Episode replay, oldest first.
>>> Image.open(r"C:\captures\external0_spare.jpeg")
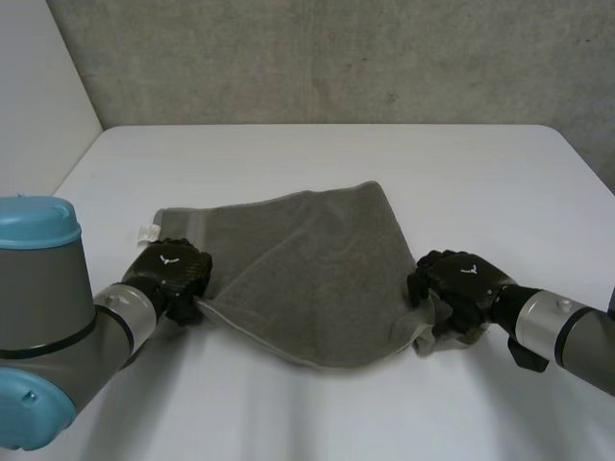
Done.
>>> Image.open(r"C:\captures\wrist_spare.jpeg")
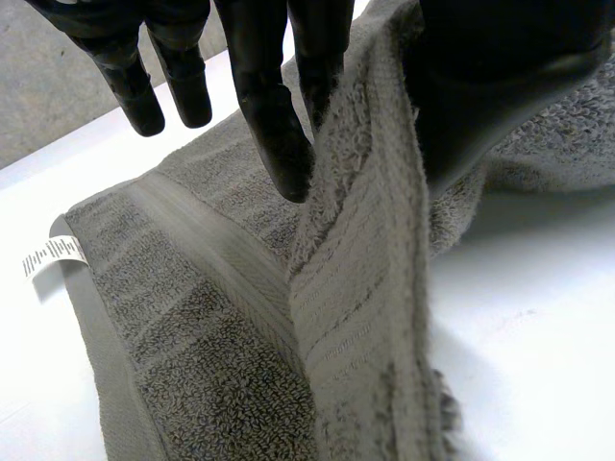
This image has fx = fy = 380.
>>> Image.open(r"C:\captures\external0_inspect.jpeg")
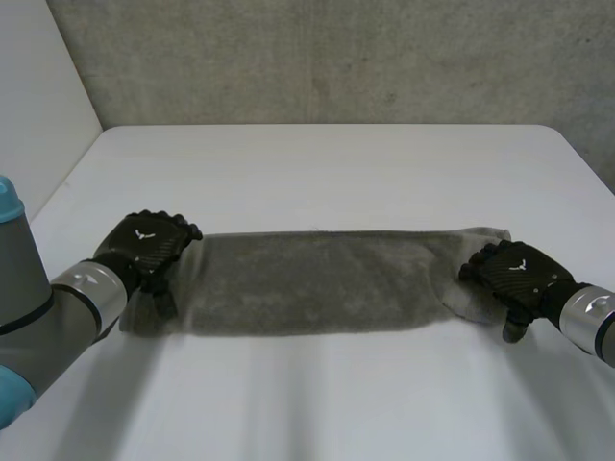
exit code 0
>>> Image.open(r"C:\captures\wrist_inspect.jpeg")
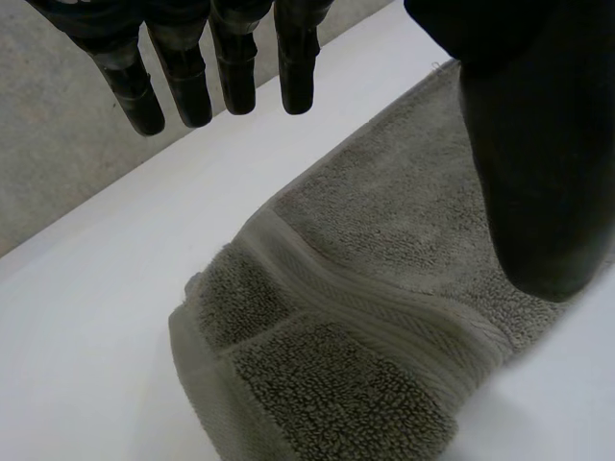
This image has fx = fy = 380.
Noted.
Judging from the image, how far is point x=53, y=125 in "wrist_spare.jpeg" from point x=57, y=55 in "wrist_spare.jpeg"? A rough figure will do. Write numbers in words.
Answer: Eleven centimetres
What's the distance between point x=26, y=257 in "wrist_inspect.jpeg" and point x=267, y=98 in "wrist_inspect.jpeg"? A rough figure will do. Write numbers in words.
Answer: Forty-four centimetres
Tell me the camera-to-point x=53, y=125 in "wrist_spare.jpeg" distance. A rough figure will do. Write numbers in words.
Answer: Fifty-nine centimetres
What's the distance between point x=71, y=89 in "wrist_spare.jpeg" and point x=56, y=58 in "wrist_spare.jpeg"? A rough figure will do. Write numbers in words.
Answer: Four centimetres
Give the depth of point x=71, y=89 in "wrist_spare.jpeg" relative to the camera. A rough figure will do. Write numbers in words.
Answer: Fifty-nine centimetres
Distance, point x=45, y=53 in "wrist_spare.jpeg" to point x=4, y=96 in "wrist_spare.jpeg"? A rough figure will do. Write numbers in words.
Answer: Nine centimetres
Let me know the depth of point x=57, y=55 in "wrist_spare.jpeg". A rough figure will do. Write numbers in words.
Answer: Fifty-six centimetres
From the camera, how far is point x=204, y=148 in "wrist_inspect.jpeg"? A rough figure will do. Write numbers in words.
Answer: Fifty-seven centimetres
